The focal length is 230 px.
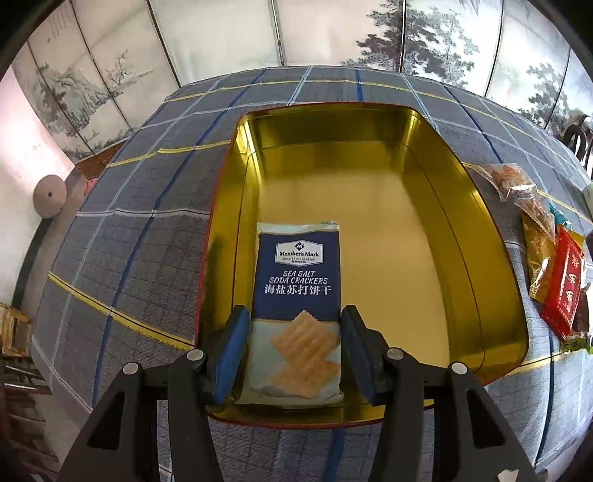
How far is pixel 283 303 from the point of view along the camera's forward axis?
0.128m

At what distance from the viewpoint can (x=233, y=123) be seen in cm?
27.2

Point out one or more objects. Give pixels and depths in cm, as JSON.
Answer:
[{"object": "crackers", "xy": [297, 315], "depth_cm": 12.4}]

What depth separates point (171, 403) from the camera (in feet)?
0.165

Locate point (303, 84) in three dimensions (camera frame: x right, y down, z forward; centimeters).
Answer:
(1.4, -29.6, 32.5)

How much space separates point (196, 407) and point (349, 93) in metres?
0.403

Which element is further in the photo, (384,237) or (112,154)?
(112,154)

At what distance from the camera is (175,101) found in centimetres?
37.9

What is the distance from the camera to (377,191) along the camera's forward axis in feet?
0.608

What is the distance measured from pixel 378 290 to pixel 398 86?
0.398 meters

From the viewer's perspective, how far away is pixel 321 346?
0.378 ft

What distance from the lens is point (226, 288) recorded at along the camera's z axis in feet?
0.453

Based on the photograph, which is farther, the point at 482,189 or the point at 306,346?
the point at 482,189

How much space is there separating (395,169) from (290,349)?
7.25 inches

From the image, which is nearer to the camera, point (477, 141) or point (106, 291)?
point (106, 291)

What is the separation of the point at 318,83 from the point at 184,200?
1.025 feet

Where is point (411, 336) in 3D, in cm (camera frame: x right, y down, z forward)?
(7.5, 5.5, 12.7)

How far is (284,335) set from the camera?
0.119 m
